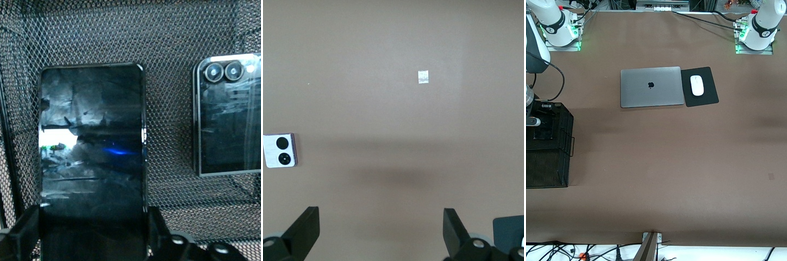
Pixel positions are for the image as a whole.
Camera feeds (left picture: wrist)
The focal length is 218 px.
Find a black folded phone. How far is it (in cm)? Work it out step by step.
Location: (243, 118)
Opposite edges: (240, 54), (240, 173)
Span in the image = 173 - 54 = 119 px
Actual span ~ 8.2 cm
Depth = focal length * actual span / span in the image = 218 * 8.2 / 119 = 15.0 cm
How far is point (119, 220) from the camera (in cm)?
14.0
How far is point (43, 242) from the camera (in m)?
0.142
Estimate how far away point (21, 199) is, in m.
0.173
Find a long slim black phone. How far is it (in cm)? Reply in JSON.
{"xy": [92, 146], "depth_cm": 14.6}
